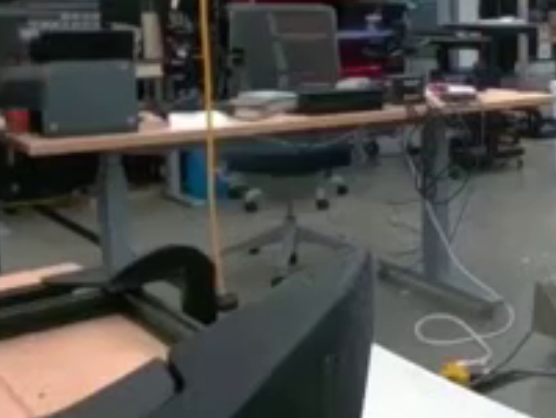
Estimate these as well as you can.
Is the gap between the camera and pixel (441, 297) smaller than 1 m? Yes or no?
no
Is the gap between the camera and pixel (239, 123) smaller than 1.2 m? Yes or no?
no
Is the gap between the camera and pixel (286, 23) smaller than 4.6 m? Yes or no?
yes
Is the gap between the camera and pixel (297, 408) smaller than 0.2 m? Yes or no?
yes
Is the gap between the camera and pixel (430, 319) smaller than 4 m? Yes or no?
yes
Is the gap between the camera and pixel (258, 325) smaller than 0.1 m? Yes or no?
yes
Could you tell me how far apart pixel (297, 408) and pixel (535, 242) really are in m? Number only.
3.54
